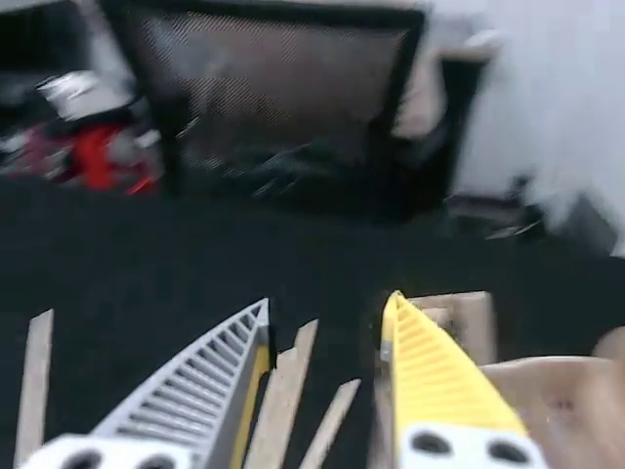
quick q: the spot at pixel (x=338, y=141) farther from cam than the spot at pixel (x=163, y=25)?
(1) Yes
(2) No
(1) Yes

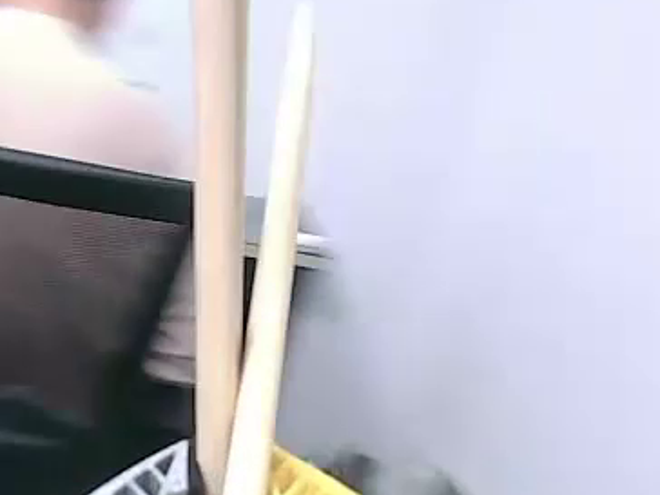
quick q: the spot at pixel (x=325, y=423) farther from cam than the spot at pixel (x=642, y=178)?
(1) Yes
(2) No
(1) Yes

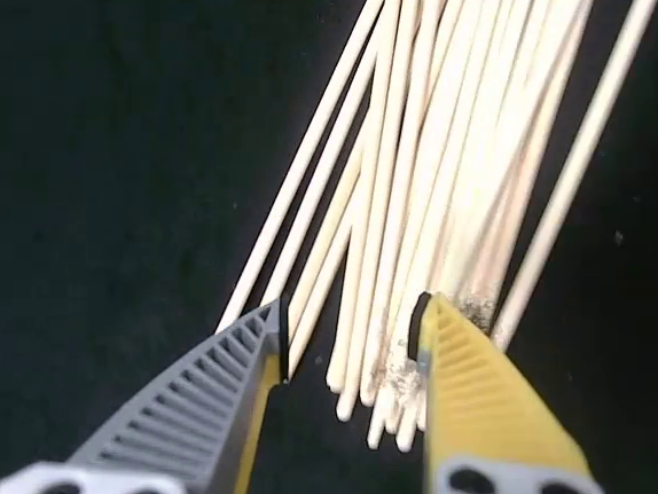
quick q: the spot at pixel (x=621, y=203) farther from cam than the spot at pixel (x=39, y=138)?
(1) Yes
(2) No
(2) No

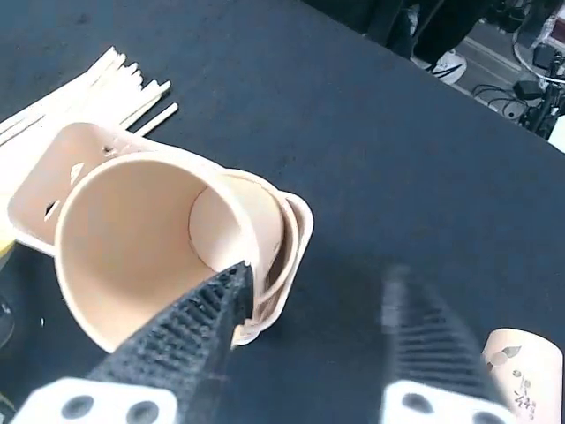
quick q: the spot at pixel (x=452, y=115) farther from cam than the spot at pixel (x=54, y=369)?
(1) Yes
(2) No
(1) Yes

